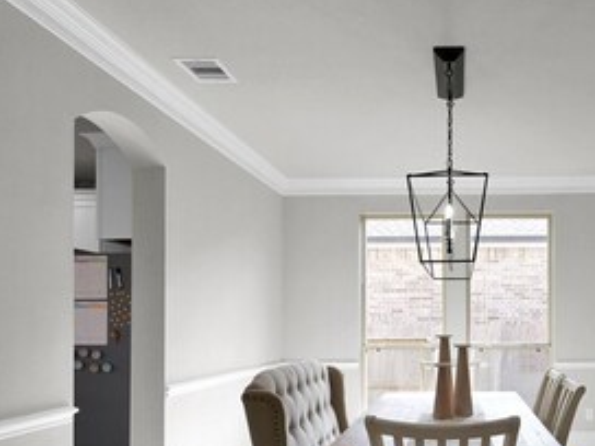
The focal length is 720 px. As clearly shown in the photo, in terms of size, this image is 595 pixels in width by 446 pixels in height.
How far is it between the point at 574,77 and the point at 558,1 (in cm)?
91

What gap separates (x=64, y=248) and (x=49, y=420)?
72 cm

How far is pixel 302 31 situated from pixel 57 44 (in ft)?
3.29

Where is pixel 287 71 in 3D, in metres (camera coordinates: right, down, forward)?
(-0.02, -0.76, 3.85)

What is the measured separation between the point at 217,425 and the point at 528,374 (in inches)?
110

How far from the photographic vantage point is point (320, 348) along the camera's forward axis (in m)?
6.36

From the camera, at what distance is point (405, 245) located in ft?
21.1

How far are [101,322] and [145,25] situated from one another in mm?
1736

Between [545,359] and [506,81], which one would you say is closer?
[506,81]

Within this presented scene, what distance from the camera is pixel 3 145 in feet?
9.68

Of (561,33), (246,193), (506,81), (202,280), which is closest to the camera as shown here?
(561,33)

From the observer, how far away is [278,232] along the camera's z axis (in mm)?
6441

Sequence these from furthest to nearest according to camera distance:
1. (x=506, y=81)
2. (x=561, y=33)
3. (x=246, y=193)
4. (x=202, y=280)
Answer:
(x=246, y=193) → (x=202, y=280) → (x=506, y=81) → (x=561, y=33)

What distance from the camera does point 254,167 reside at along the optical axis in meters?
5.77

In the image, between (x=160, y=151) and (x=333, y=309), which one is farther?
(x=333, y=309)

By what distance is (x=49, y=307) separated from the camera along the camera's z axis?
3.16 meters

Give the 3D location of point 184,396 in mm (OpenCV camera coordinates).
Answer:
(-636, 1017, 4276)

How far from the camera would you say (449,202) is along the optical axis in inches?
131

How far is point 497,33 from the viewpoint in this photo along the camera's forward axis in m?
3.19

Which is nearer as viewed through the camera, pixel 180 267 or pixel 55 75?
pixel 55 75

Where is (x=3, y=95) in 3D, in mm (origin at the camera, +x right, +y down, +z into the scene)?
(-1035, -443, 2975)

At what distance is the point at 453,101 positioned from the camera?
13.5ft

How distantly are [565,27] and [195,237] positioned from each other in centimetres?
254
